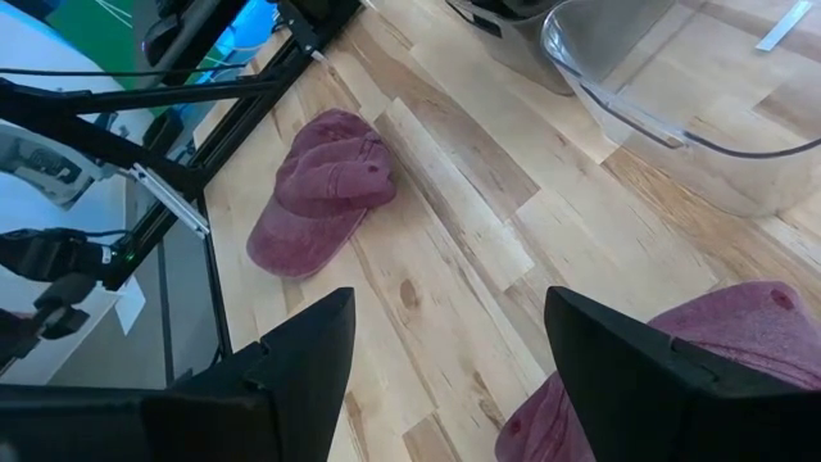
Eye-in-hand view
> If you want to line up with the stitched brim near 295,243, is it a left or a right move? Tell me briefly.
Left!
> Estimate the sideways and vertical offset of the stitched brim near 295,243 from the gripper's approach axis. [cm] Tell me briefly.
You'd move 14.7 centimetres left and 11.8 centimetres down.
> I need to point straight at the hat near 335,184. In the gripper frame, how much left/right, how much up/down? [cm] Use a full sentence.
It's 9.4 centimetres left and 4.6 centimetres down in the gripper's frame.
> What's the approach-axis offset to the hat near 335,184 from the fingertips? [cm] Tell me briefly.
The hat near 335,184: 31.0 centimetres.
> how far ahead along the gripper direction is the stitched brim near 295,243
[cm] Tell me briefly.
Approx. 32.9 centimetres.
